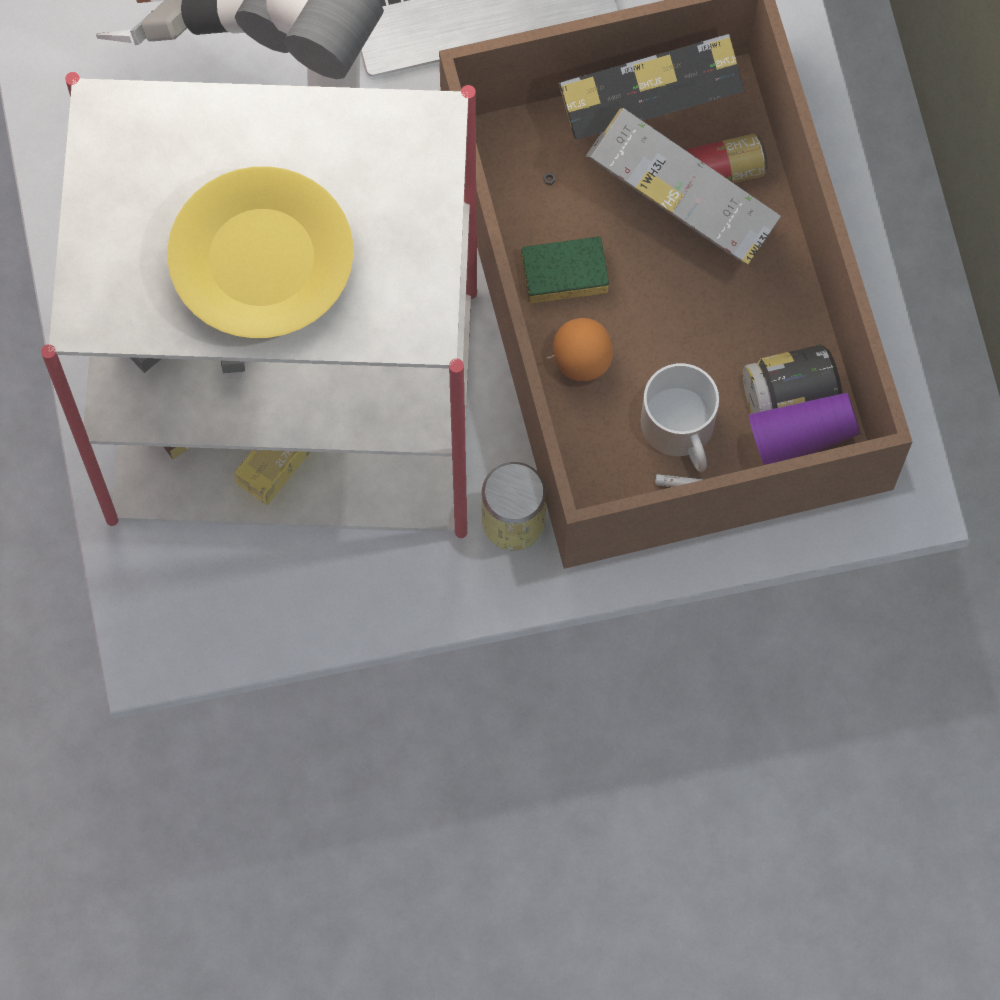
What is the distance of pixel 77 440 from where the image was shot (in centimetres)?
328.6

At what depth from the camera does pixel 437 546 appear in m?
3.56

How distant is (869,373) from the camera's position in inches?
137.89

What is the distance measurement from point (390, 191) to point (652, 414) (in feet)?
2.02

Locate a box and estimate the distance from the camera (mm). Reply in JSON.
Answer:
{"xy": [683, 186], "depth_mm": 3489}

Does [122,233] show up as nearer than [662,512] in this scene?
Yes

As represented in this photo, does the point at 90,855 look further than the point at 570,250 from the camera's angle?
Yes

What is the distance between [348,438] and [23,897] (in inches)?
42.31

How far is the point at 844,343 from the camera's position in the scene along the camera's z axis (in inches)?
141.79

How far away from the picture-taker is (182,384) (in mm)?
3329

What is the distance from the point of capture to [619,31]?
11.863 ft

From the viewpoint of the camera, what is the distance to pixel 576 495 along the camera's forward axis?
3.58m

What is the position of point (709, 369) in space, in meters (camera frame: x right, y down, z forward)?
(0.249, -0.155, 3.631)

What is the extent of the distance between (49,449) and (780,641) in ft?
3.45

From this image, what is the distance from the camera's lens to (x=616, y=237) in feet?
12.09

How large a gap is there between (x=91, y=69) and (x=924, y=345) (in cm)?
127.9

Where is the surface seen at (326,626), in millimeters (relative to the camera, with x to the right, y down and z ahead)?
(-201, 146, 3533)

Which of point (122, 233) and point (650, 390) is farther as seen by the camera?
point (650, 390)
